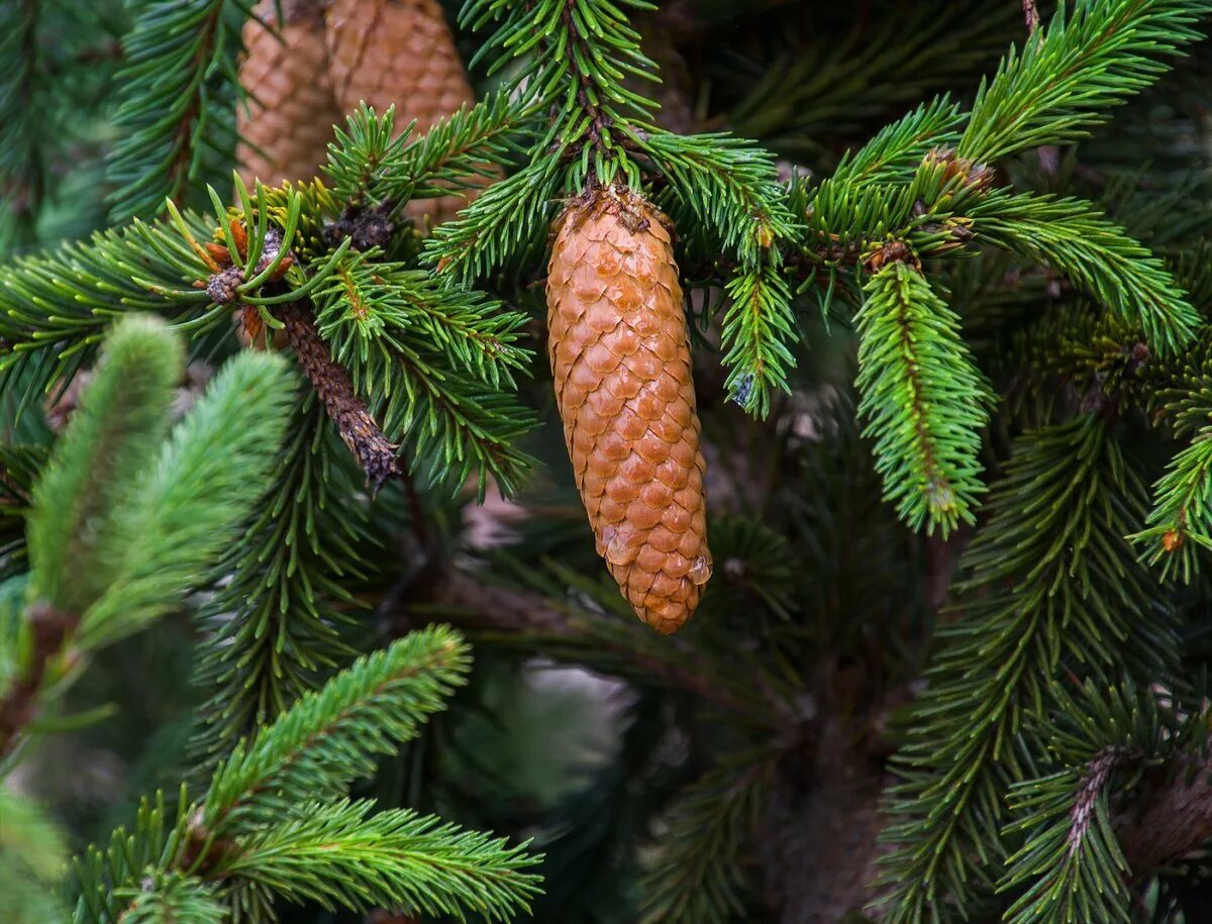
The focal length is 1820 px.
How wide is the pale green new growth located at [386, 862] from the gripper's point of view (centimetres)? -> Somewhere near 2.6 cm.
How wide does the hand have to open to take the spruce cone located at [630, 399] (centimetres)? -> 3.5 cm, roughly.
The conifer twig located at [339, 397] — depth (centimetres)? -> Around 50.3 cm.
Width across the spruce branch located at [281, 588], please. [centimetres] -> About 4.4 cm, judging by the image.
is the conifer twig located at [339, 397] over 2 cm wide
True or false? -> False
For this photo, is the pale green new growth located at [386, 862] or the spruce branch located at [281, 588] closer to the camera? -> Closer: the pale green new growth
